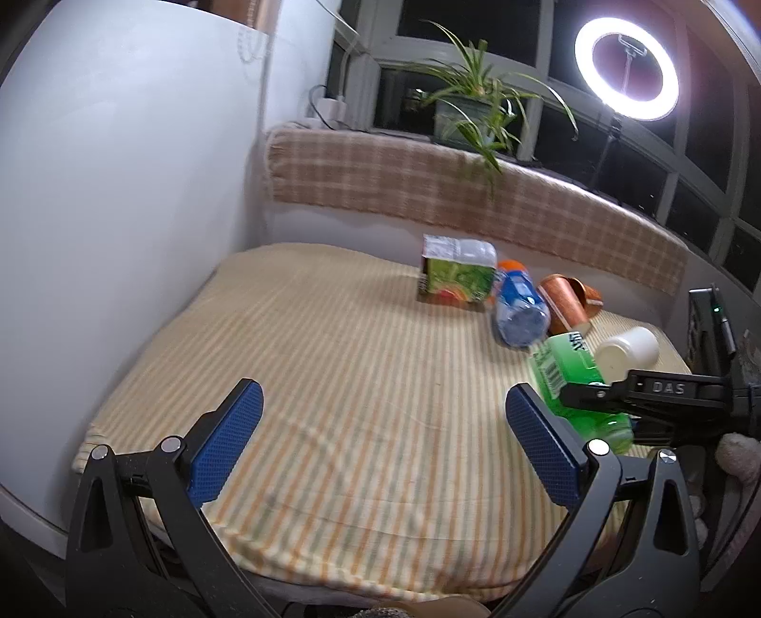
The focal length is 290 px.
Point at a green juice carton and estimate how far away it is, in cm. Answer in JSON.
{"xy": [456, 278], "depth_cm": 35.0}
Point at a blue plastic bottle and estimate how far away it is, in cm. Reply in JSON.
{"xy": [518, 309], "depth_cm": 29.4}
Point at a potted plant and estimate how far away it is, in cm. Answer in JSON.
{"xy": [475, 105], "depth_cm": 44.3}
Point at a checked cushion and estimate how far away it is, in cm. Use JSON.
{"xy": [427, 186], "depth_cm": 43.9}
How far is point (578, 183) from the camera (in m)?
1.013
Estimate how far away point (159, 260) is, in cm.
28.7
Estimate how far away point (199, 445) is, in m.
0.064
